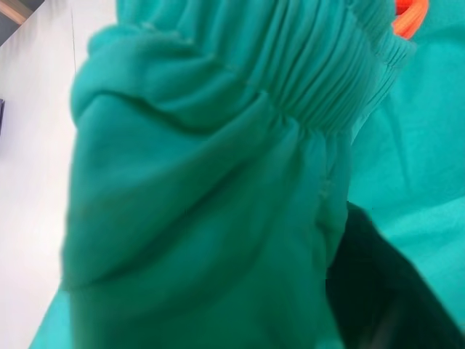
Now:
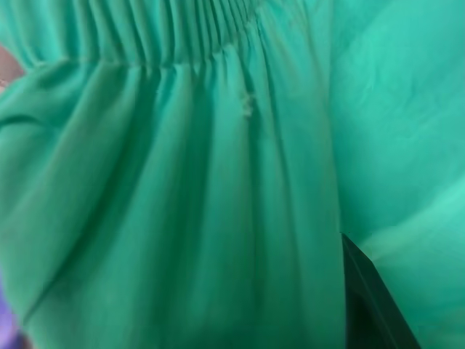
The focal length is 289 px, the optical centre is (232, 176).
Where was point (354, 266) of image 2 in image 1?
on the gripper
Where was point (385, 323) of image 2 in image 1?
on the gripper
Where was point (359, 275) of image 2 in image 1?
on the gripper
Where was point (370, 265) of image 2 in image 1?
on the gripper
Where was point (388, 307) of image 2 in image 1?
on the gripper
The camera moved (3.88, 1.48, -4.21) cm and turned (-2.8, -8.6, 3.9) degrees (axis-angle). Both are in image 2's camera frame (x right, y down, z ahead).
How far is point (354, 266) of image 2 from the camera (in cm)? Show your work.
Match in image 1: it moves with the camera, so can't triangulate
Estimated depth ≈ 6.6 cm
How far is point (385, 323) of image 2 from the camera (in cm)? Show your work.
Match in image 1: it moves with the camera, so can't triangulate
Estimated depth ≈ 5.8 cm
